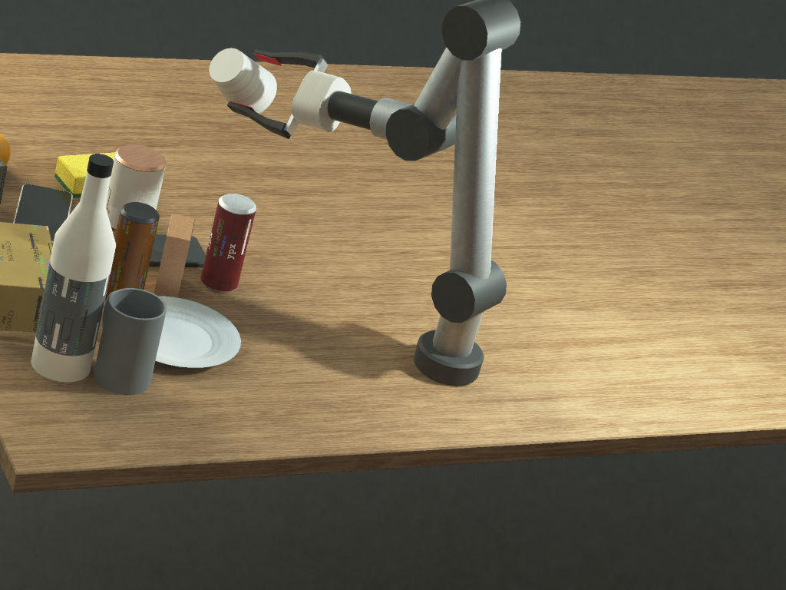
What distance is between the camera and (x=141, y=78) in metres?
3.545

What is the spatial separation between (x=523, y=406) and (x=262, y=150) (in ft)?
2.340

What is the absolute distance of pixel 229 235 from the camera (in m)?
2.973

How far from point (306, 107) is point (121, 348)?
46.7cm

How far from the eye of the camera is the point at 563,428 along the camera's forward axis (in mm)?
2937

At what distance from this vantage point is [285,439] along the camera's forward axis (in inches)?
108.40

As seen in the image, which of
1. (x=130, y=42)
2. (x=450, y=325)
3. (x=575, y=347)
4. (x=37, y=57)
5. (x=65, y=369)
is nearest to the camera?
(x=65, y=369)

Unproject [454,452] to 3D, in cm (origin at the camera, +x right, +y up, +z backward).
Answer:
(8.0, -20.5, -283.6)

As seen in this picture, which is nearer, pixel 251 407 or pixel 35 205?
pixel 251 407

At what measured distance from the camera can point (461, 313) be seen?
9.531ft

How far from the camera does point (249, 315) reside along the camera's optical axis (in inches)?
117.73

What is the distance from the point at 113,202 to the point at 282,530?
1.035 meters

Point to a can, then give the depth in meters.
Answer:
[228,243], 2.979 meters

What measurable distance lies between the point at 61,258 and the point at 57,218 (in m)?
0.422

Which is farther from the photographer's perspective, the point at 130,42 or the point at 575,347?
the point at 130,42

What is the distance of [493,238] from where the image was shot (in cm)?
336.4

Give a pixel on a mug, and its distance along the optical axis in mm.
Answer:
[129,340], 2709 mm

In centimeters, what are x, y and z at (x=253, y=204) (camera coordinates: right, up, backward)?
(-19.1, 12.4, -298.1)

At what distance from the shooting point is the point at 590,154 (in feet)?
12.192
